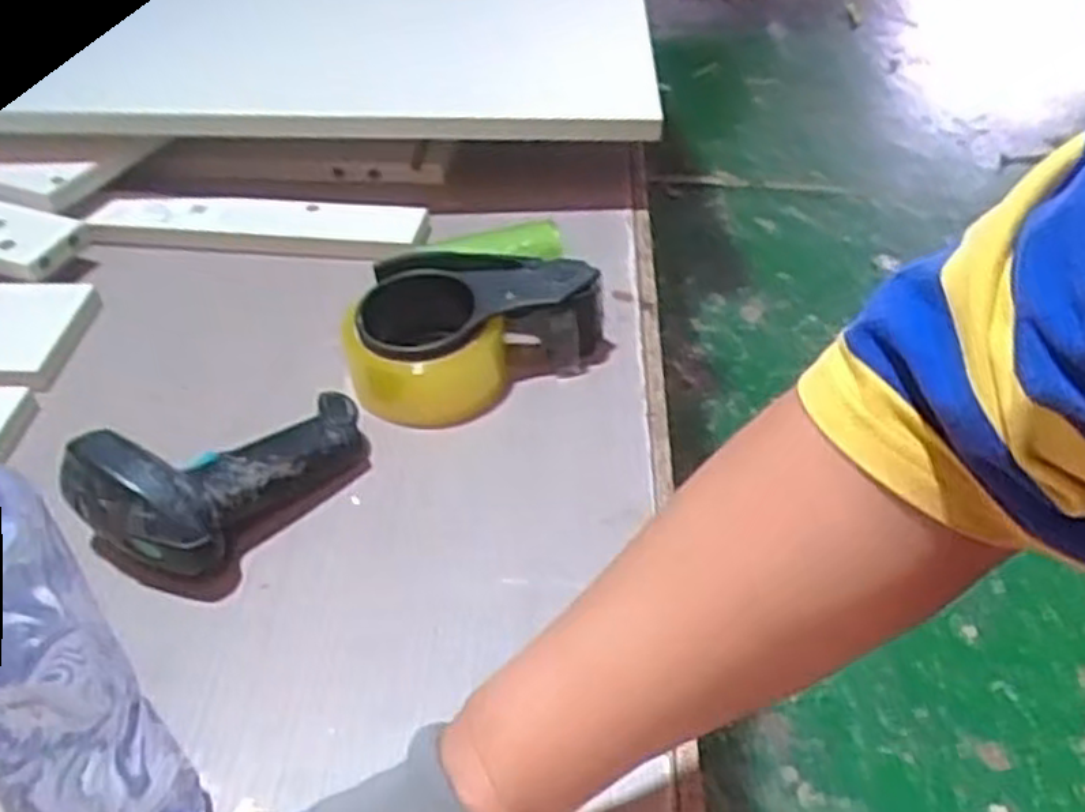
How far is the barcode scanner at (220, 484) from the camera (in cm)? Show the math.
Endpoints: (62, 496), (368, 445)
Real size ≈ 17.3 cm
Size in pixels = sqrt((368 - 62)^2 + (496 - 445)^2) = 310 px
Focal length ≈ 990 px
Depth = focal length * real size / size in pixels = 990 * 17.3 / 310 = 55.2 cm
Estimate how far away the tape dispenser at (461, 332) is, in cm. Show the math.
Endpoints: (342, 339), (602, 339)
Real size ≈ 16.6 cm
Size in pixels = 602 - 342 = 260 px
Depth = focal length * real size / size in pixels = 990 * 16.6 / 260 = 63.2 cm
